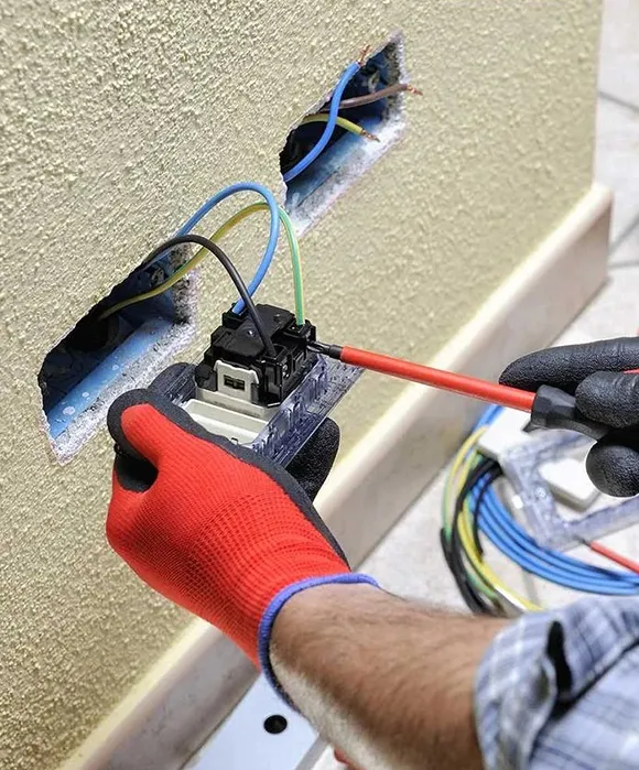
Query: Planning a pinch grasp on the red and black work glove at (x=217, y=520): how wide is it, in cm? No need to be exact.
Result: About 12 cm, judging by the image.
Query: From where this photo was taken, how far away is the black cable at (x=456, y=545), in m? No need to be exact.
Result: The black cable at (x=456, y=545) sits about 1.31 m away.
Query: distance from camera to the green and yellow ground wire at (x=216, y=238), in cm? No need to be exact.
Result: The depth is 100 cm.
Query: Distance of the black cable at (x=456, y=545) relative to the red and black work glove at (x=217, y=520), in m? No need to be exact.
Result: Close to 0.49 m.
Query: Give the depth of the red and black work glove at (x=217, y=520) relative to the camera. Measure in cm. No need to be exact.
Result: It's about 85 cm away.
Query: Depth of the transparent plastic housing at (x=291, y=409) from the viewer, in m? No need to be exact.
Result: The transparent plastic housing at (x=291, y=409) sits about 0.88 m away.
